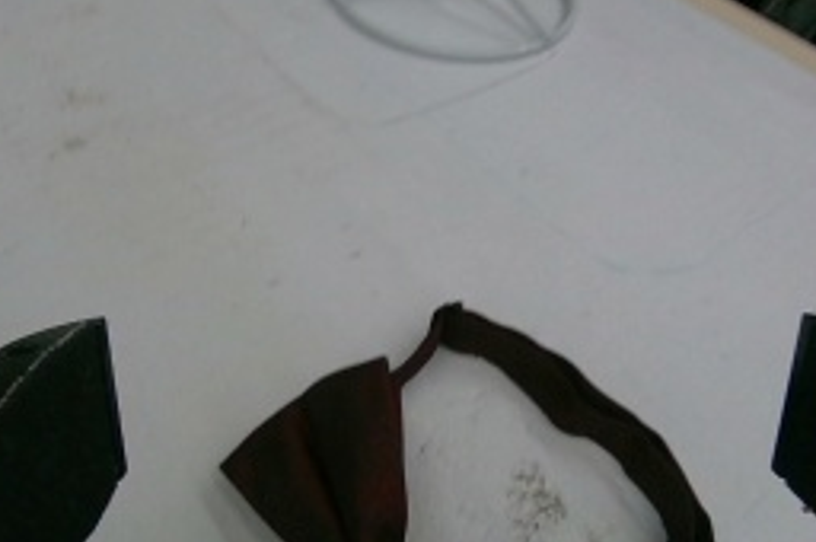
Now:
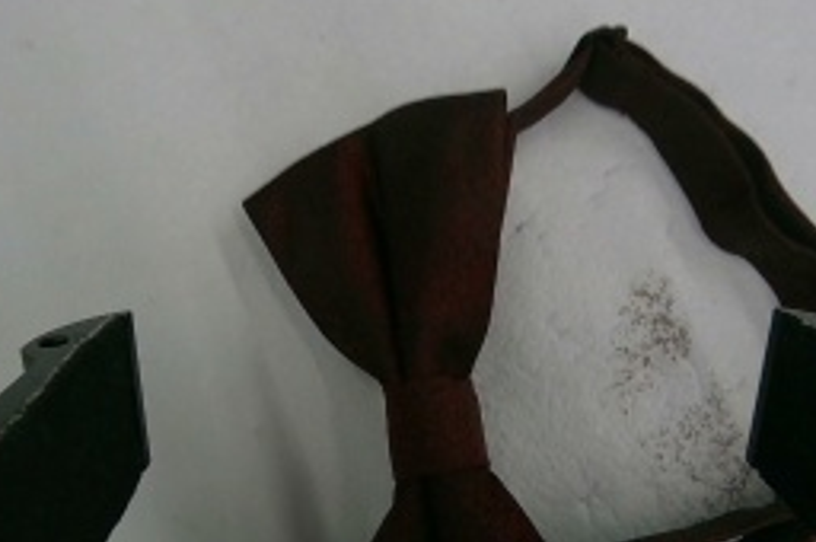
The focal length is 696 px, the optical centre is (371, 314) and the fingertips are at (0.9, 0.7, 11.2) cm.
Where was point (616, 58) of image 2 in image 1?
[461, 321]
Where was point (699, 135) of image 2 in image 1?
[531, 361]
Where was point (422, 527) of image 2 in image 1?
out of view
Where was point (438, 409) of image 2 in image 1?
out of view
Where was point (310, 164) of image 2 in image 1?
[264, 429]
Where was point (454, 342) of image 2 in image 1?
[386, 527]
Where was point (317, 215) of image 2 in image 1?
[274, 463]
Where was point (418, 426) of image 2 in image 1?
out of view
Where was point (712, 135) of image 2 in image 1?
[539, 360]
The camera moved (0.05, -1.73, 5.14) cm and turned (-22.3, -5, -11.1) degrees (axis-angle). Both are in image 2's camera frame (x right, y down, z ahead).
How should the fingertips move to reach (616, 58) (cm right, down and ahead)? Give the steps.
Same point in image 1: (461, 321)
Lens distortion: small
Without the rotation = (461, 321) rotated by (22.3, 5, 11.1) degrees = (557, 62)
Disparity in x = 557 - 616 = -59 px
Pixels from centre = 557 - 371 = 186 px
Depth = (focal length * move right - pixels from centre * move ahead) / disparity = (696 * 0.05 - 186 * 5.14) / (-59) = (34.8 - 956.04) / (-59) = -921.24 / (-59) = 15.6 cm
Right of the camera = (x - centre x) * depth / focal length = (616 - 371) * 15.6 / 696 = 5.5 cm
Down from the camera = (y - centre y) * depth / focal length = (58 - 314) * 15.6 / 696 = -5.7 cm
From the fingertips = (right, down, depth) - fingertips = (5.5, -5.7, 15.6) - (0.9, 0.7, 11.2) = (4.6, -6.4, 4.4) cm
Would closing now pinch that exact spot? no
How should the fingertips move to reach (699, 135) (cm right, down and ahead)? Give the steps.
Same point in image 1: (531, 361)
Lens distortion: small
Without the rotation = (531, 361) rotated by (22.3, 5, 11.1) degrees = (620, 121)
Disparity in x = 620 - 699 = -79 px
Pixels from centre = 620 - 371 = 249 px
Depth = (focal length * move right - pixels from centre * move ahead) / disparity = (696 * 0.05 - 249 * 5.14) / (-79) = (34.8 - 1279.86) / (-79) = -1245.06 / (-79) = 15.8 cm
Right of the camera = (x - centre x) * depth / focal length = (699 - 371) * 15.8 / 696 = 7.4 cm
Down from the camera = (y - centre y) * depth / focal length = (135 - 314) * 15.8 / 696 = -4.1 cm
From the fingertips = (right, down, depth) - fingertips = (7.4, -4.1, 15.8) - (0.9, 0.7, 11.2) = (6.5, -4.8, 4.6) cm
Would closing now pinch that exact spot? no
